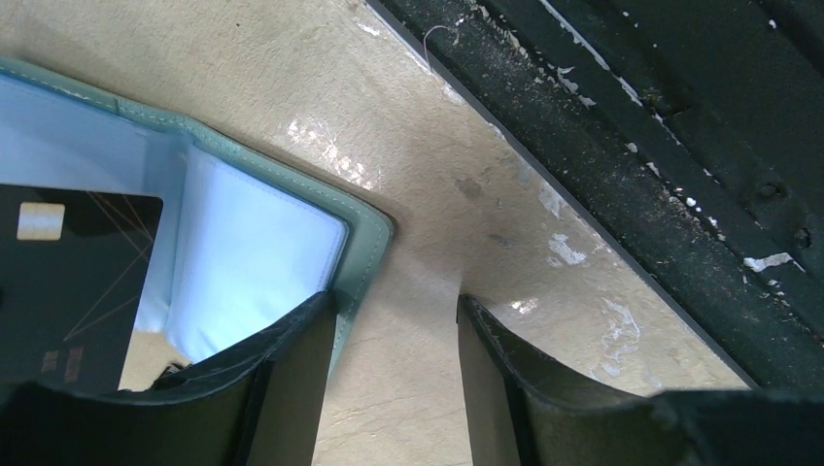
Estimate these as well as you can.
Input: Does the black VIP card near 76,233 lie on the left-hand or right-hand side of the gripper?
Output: left
